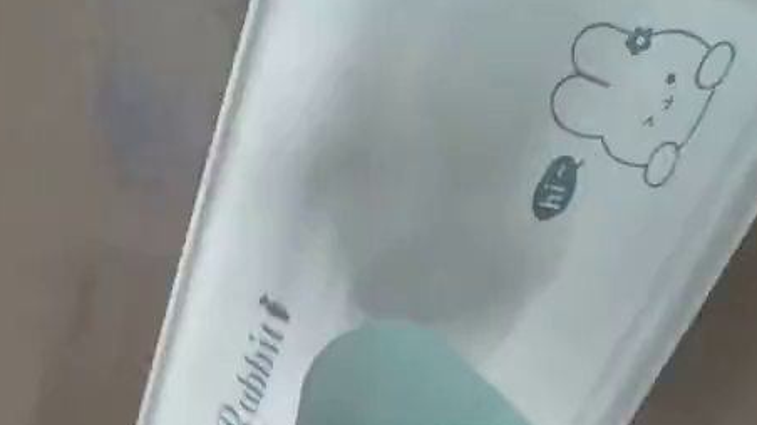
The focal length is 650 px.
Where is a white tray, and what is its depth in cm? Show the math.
Pixel: (511, 119)
Endpoints: (213, 147), (712, 283)
Size in the image = √((712 - 213)² + (283 - 147)²) = 517 px
Actual size ≈ 22.6 cm
Depth = focal length × actual size / size in the image = 650 × 22.6 / 517 = 28.4 cm
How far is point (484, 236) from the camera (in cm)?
28.1
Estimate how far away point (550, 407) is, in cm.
31.7
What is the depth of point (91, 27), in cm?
24.6
